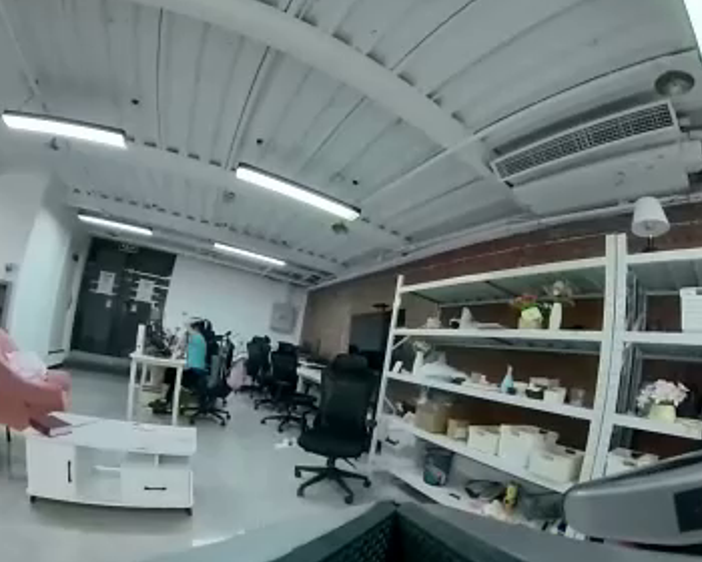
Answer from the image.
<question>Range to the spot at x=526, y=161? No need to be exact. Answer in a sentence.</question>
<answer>I'd estimate 198 cm.</answer>
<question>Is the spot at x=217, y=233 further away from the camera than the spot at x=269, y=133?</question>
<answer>Yes.</answer>
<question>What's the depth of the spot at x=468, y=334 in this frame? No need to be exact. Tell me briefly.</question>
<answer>Close to 212 cm.</answer>
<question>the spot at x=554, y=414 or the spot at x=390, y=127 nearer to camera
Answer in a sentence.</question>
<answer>The spot at x=554, y=414 is the nearer one.</answer>
